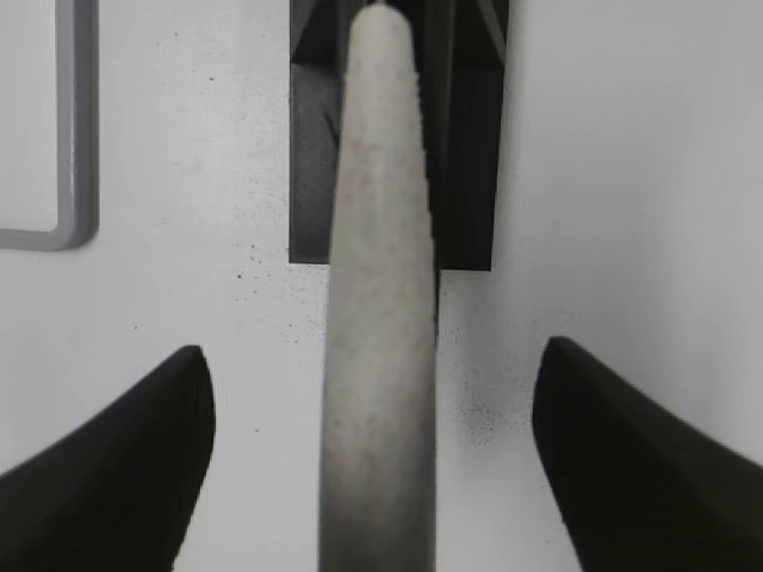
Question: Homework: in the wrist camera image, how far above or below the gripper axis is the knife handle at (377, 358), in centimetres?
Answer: Up 2.4 cm

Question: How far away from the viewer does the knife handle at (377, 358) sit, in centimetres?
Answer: 8.8 cm

